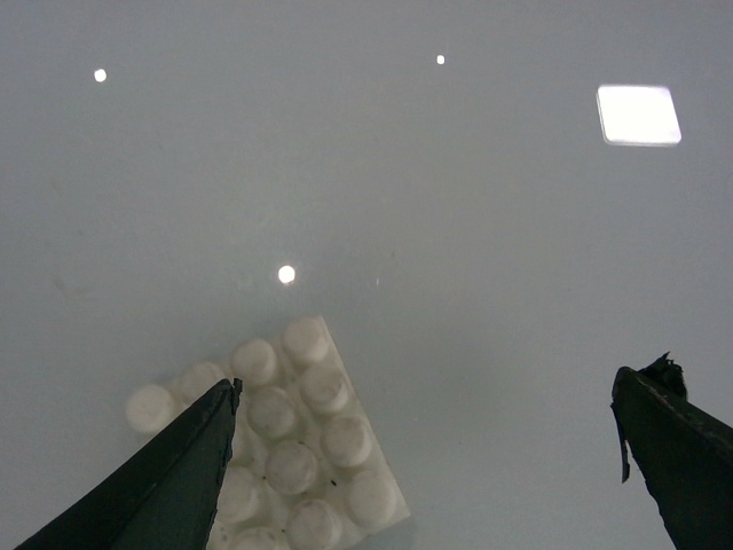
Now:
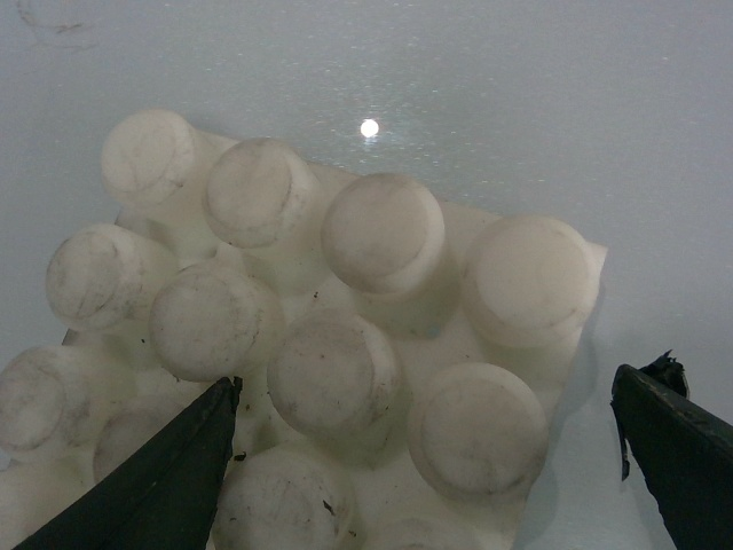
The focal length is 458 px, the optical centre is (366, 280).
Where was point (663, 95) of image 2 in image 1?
[349, 330]
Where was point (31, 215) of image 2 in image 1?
[61, 392]
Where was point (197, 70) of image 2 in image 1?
[156, 318]
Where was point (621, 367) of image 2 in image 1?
on the gripper
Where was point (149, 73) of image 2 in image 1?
[132, 319]
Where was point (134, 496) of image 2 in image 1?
on the gripper
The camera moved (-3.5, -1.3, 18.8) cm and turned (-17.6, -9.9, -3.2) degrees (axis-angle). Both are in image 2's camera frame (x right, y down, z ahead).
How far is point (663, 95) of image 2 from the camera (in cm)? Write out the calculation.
In image 1: (349, 330)
Lens distortion: small
With the camera's turn undone = (349, 330) rotated by (17.6, 9.9, 3.2) degrees = (431, 189)
Disparity in x = 431 - 663 = -232 px
Pixels from centre = 431 - 366 = 65 px
Depth = (focal length * move right - pixels from centre * move ahead) / disparity = (458 * (-3.5) - 65 * 18.8) / (-232) = (-1603 - 1222) / (-232) = -2825 / (-232) = 12.2 cm
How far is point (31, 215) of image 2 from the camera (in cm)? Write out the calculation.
In image 1: (61, 392)
Lens distortion: small
With the camera's turn undone = (61, 392) rotated by (17.6, 9.9, 3.2) degrees = (168, 232)
Disparity in x = 168 - 31 = 137 px
Pixels from centre = 168 - 366 = -198 px
Depth = (focal length * move right - pixels from centre * move ahead) / disparity = (458 * (-3.5) - (-198) * 18.8) / 137 = (-1603 - (-3722.4)) / 137 = 2119.4 / 137 = 15.5 cm
